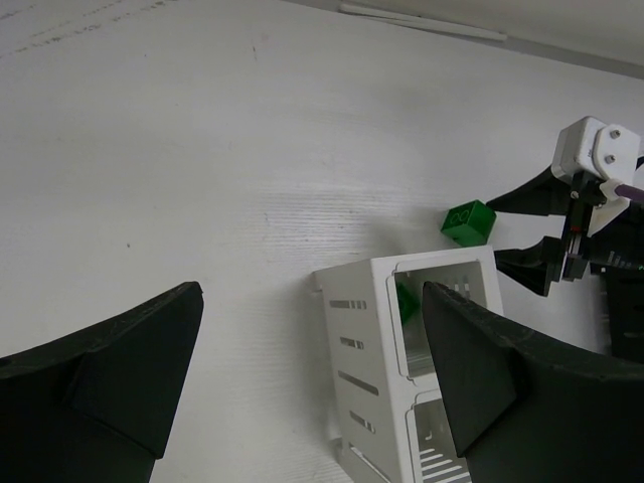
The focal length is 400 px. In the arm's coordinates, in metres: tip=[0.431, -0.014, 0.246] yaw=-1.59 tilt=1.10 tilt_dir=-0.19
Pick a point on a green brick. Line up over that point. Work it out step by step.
Green brick: pixel (468, 223)
Where the gripper would land: (241, 309)
Gap right in the picture ≈ 0.221 m
Gap up in the picture ≈ 0.086 m
Picture right, in the arm's axes = (cos(yaw), sin(yaw)) = (cos(-1.59), sin(-1.59)) = (-0.019, -1.000)
Picture up, in the arm's axes = (-sin(yaw), cos(yaw)) = (1.000, -0.019)
Move = gap right * picture right + gap up * picture up = 0.221 * (-0.019, -1.000) + 0.086 * (1.000, -0.019) = (0.082, -0.223) m
New position = tip + move = (0.431, -0.014) + (0.082, -0.223) = (0.513, -0.237) m
Distance to move = sqrt(0.082^2 + (-0.223)^2) = 0.238 m
Already lined up (within 0.02 m)? 0.238 >= 0.02, so no
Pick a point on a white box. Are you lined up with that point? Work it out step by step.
White box: pixel (396, 437)
Where the gripper would land: (241, 309)
Gap right in the picture ≈ 0.090 m
Gap up in the picture ≈ -0.087 m
Picture right, in the arm's axes = (cos(yaw), sin(yaw)) = (cos(-1.59), sin(-1.59)) = (-0.019, -1.000)
Picture up, in the arm's axes = (-sin(yaw), cos(yaw)) = (1.000, -0.019)
Move = gap right * picture right + gap up * picture up = 0.090 * (-0.019, -1.000) + (-0.087) * (1.000, -0.019) = (-0.089, -0.088) m
New position = tip + move = (0.431, -0.014) + (-0.089, -0.088) = (0.342, -0.102) m
Distance to move = sqrt((-0.089)^2 + (-0.088)^2) = 0.125 m
Lined up (within 0.02 m)? 0.125 >= 0.02, so no
